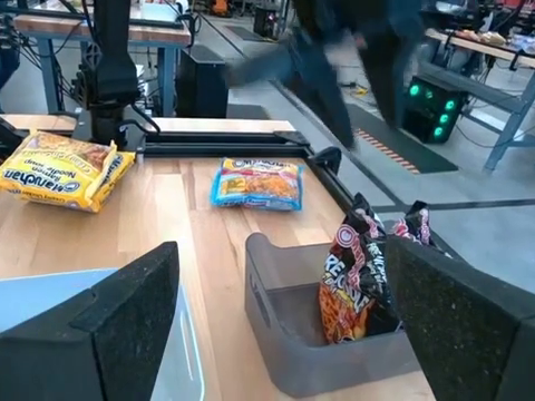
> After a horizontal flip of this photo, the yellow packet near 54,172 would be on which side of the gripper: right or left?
right
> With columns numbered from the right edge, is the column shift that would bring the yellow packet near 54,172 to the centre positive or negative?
negative
